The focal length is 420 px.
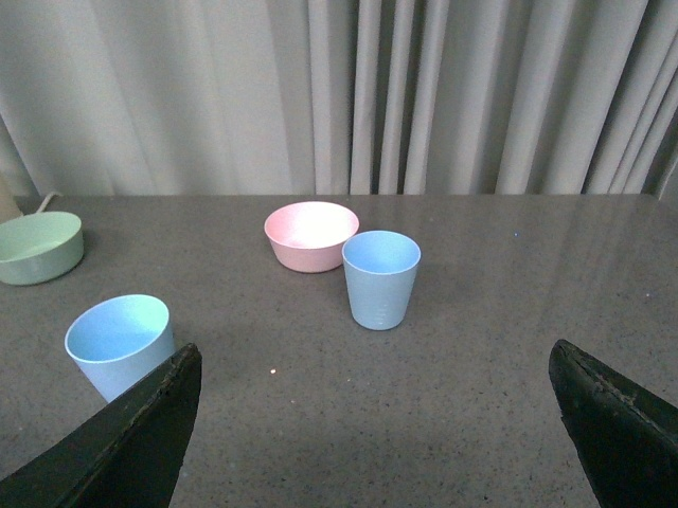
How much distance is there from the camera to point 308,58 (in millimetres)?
589

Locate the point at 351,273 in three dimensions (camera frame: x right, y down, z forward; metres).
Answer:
(0.011, 0.014, 0.399)

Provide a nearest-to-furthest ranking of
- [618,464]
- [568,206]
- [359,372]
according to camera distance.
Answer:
[618,464]
[359,372]
[568,206]

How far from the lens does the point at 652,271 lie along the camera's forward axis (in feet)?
1.695

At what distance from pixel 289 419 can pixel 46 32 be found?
0.622 meters

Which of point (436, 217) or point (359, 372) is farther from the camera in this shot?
point (436, 217)

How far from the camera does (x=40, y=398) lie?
0.366 m

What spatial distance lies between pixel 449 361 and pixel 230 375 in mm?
204

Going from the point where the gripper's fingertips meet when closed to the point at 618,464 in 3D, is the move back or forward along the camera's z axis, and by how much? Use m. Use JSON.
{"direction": "back", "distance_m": 0.022}

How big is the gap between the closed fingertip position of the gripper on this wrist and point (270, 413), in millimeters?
281

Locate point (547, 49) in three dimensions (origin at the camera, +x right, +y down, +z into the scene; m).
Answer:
(0.281, -0.285, 0.566)

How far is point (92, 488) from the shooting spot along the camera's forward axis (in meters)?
0.062

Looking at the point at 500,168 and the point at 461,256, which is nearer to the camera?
the point at 461,256

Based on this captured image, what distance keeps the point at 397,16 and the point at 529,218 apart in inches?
13.44

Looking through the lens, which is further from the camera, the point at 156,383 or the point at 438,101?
the point at 438,101

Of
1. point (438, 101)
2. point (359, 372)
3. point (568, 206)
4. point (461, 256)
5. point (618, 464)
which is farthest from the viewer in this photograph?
point (568, 206)

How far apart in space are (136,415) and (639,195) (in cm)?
83.0

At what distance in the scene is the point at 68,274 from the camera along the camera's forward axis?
0.519m

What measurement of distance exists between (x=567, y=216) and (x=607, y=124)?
6.02 inches

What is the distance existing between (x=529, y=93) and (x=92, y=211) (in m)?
0.684

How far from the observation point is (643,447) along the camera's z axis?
0.072 m

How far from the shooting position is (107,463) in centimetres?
6.5

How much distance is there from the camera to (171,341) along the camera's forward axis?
343 millimetres

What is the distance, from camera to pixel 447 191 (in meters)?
0.717

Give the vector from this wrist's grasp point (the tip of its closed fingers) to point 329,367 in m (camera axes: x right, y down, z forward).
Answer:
(-0.017, 0.079, 0.292)

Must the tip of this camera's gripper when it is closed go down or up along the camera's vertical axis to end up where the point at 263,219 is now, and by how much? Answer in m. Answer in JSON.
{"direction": "up", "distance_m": 0.081}

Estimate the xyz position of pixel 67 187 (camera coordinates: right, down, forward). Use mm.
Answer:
(-471, -123, 724)
